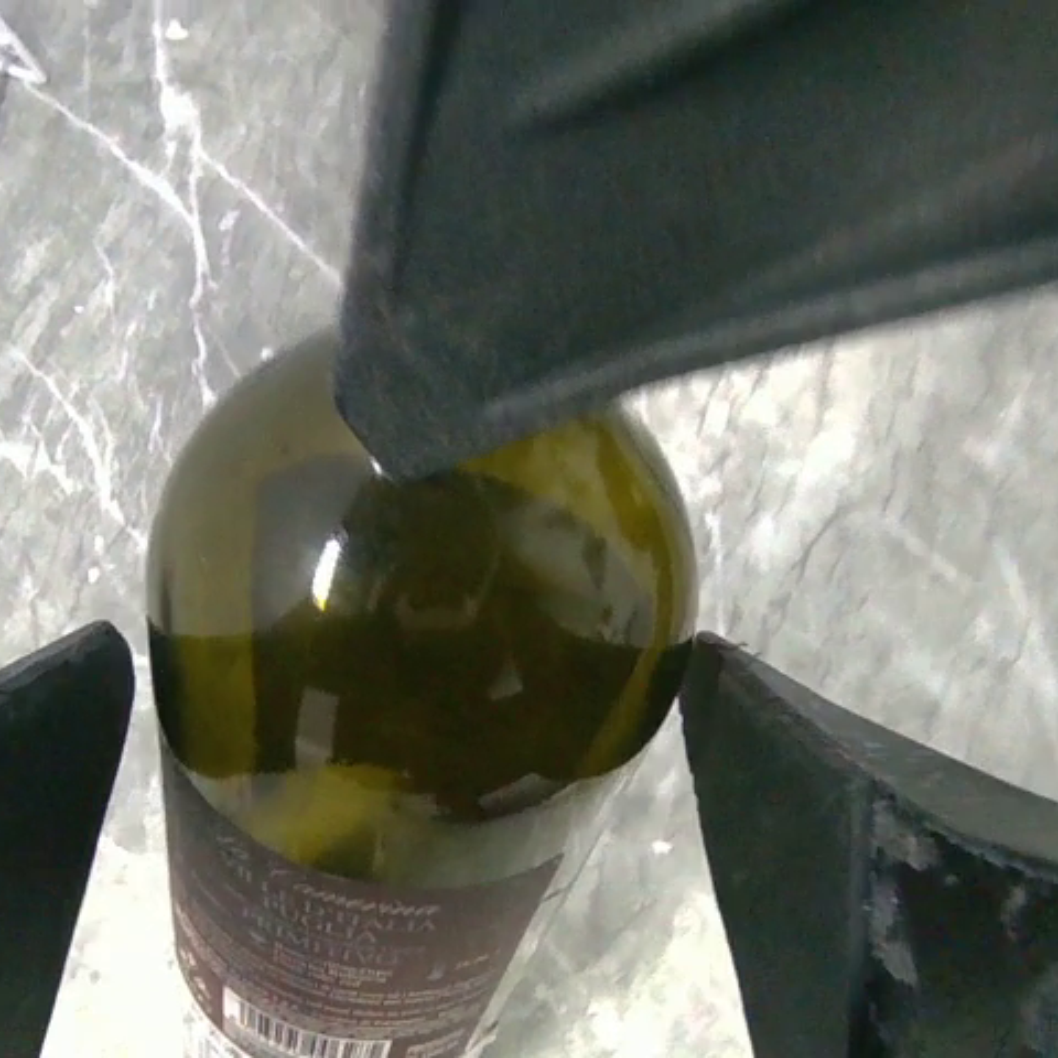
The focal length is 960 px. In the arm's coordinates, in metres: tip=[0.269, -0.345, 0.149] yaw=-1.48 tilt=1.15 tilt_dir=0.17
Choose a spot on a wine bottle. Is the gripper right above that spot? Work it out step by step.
Wine bottle: pixel (422, 633)
Spot straight below the gripper: (403, 646)
Offset right in the image: about 0.012 m
Offset up in the image: about -0.004 m
Image right, in the arm's axes = (cos(yaw), sin(yaw)) = (cos(-1.48), sin(-1.48)) = (0.091, -0.996)
Image up, in the arm's axes = (-sin(yaw), cos(yaw)) = (0.996, 0.091)
Move = offset right * image right + offset up * image up = 0.012 * (0.091, -0.996) + (-0.004) * (0.996, 0.091) = (-0.003, -0.012) m
Target = tip + move = (0.269, -0.345) + (-0.003, -0.012) = (0.266, -0.357) m
Distance to move = sqrt((-0.003)^2 + (-0.012)^2) = 0.012 m
Lined up (within 0.02 m)? 0.012 < 0.02, so yes
